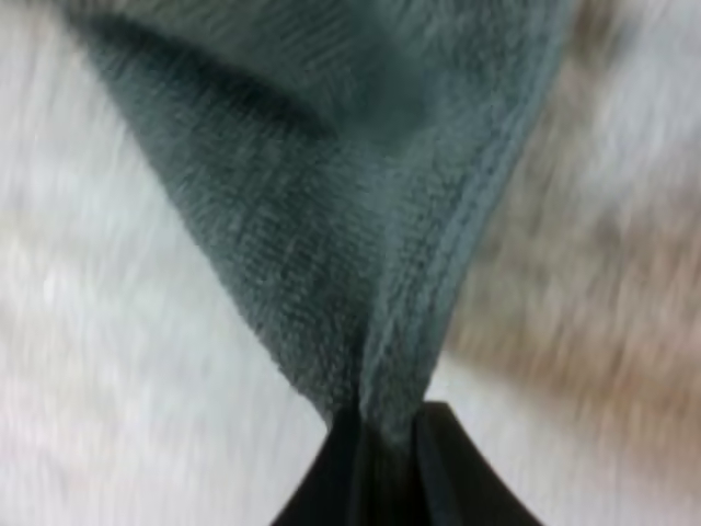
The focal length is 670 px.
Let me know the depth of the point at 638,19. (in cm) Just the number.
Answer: 12.3
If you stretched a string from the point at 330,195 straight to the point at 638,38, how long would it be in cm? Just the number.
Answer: 6.5
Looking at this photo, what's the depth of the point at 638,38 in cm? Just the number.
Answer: 12.4
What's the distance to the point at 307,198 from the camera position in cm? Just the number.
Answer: 14.0
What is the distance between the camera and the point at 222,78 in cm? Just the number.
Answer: 14.2
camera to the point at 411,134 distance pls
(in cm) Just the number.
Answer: 13.2
